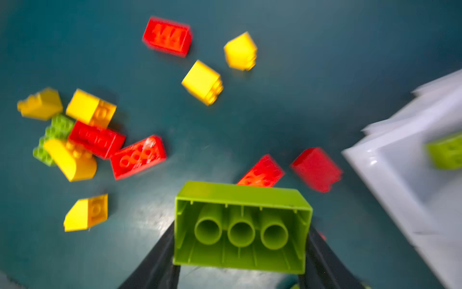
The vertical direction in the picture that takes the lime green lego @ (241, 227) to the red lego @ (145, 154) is up.
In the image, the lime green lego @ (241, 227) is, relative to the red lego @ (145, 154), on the right.
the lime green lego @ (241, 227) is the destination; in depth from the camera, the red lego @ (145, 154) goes closer
